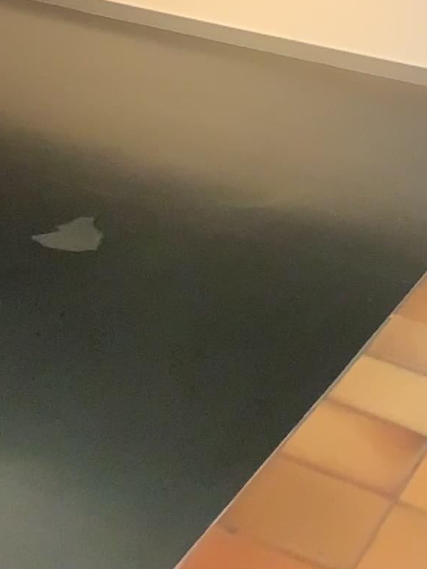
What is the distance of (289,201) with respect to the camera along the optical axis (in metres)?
3.57

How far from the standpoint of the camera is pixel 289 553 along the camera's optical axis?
2.09 metres

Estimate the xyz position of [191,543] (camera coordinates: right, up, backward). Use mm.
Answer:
(-39, -446, -2098)

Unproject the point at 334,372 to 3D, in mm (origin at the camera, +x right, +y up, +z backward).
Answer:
(272, -196, -2661)

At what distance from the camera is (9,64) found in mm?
4595

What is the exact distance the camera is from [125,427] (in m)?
2.39

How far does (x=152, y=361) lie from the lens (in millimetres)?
2636

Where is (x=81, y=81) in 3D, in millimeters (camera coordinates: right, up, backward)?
(-516, 790, -4492)

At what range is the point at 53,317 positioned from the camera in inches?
109

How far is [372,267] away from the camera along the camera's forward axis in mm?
3191

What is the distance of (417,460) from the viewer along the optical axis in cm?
238

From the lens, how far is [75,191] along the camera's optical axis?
3486mm
